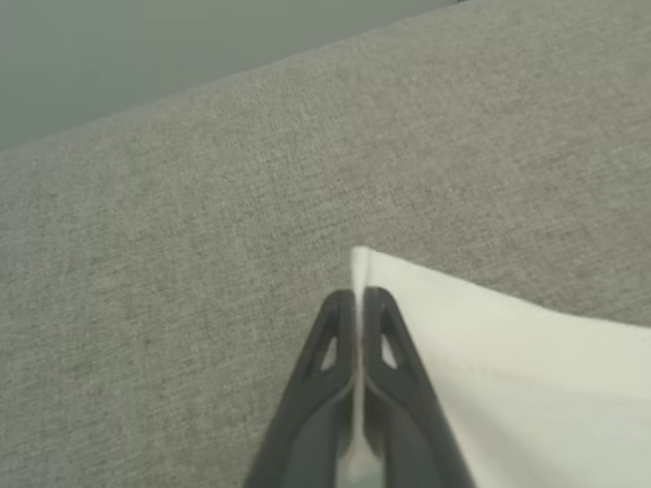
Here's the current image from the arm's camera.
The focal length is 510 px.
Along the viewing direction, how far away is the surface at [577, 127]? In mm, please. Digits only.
159
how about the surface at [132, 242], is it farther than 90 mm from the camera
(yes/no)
Yes
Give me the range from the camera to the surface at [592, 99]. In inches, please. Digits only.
6.5
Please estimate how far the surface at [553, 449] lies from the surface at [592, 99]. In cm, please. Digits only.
11.5
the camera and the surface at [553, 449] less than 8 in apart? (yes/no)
Yes
